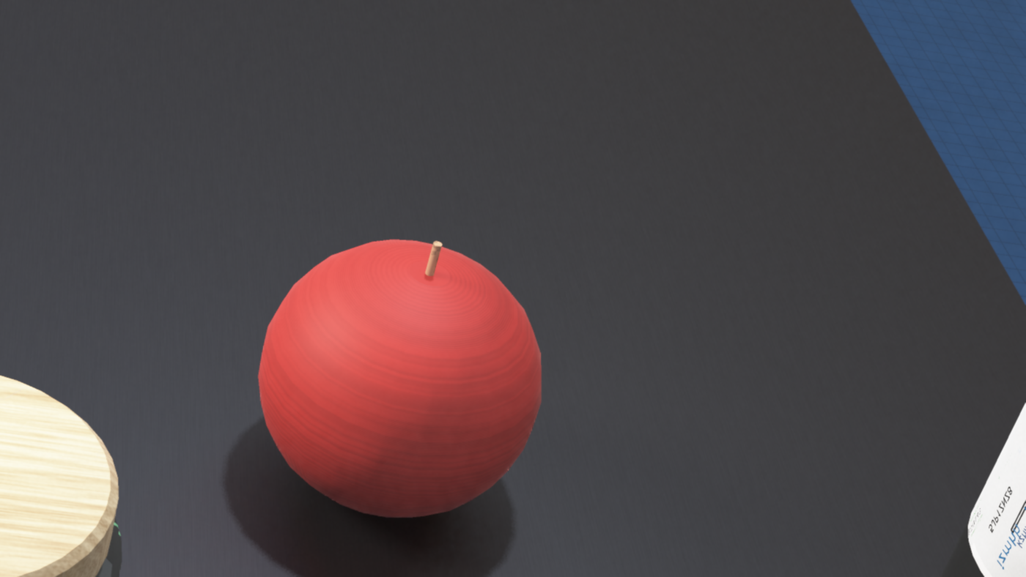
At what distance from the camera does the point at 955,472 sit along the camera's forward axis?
2.261ft

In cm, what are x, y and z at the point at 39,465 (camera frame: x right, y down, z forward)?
(-10.2, 3.8, 44.1)

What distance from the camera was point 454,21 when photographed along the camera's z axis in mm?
868

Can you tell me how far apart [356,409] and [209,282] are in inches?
5.38

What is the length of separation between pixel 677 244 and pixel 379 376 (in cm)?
23.7

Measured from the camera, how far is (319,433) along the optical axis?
56.1cm

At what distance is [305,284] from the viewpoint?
578mm

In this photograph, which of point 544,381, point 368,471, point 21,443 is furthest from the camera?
point 544,381

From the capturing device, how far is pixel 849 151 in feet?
2.822

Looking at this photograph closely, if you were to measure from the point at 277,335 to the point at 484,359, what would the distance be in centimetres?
6.0

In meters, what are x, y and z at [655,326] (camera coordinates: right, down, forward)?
(0.050, 0.013, 0.716)

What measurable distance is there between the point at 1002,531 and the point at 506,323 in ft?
0.493

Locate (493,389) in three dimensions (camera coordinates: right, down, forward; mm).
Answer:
(-5, 28, 563)

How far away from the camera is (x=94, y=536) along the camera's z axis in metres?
0.429

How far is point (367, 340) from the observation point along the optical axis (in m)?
0.556

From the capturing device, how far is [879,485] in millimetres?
673

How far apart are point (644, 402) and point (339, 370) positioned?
0.502ft

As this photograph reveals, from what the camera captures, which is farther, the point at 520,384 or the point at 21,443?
the point at 520,384

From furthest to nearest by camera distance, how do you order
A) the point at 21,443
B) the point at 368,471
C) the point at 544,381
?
the point at 544,381, the point at 368,471, the point at 21,443

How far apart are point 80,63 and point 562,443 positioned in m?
0.251

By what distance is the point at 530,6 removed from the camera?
89.8 cm
